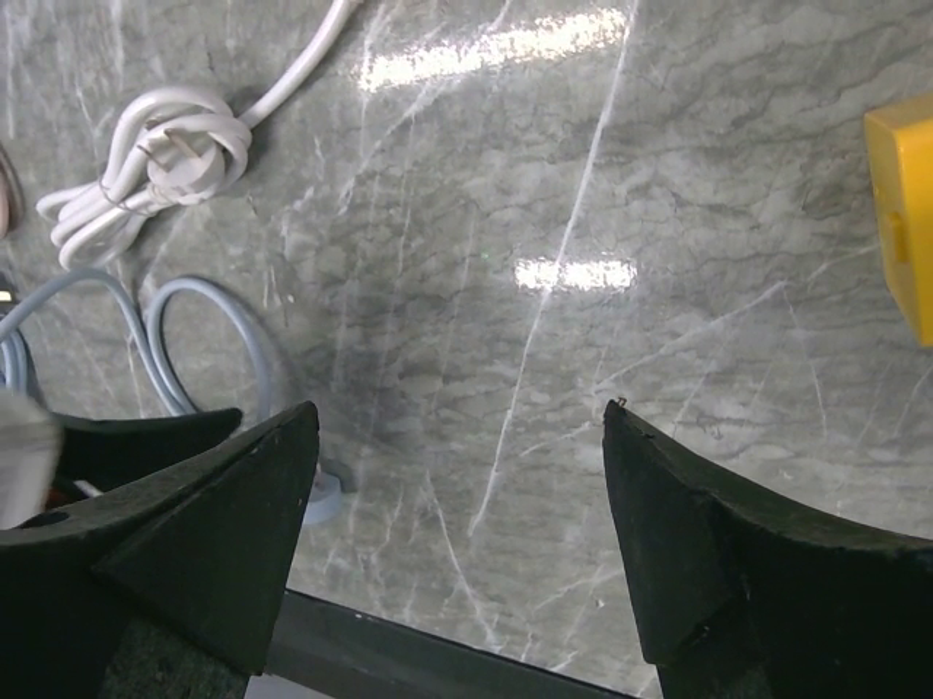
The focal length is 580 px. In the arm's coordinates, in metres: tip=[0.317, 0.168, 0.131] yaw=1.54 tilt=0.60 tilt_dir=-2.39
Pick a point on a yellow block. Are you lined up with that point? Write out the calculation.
Yellow block: at (898, 130)
Going straight down, the gripper lands at: (589, 277)
Gap right in the picture ≈ 0.087 m
Gap up in the picture ≈ 0.068 m
Picture right, in the arm's axes = (cos(yaw), sin(yaw)) = (cos(1.54), sin(1.54)) = (0.031, 1.000)
Picture up, in the arm's axes = (-sin(yaw), cos(yaw)) = (-1.000, 0.031)
Move = gap right × picture right + gap up × picture up = 0.087 × (0.031, 1.000) + 0.068 × (-1.000, 0.031) = (-0.065, 0.089) m
Target = tip + move = (0.317, 0.168) + (-0.065, 0.089) = (0.252, 0.257) m
Length of the move = √((-0.065)² + 0.089²) = 0.110 m
Lined up (within 0.02 m)? 0.110 ≥ 0.02, so no
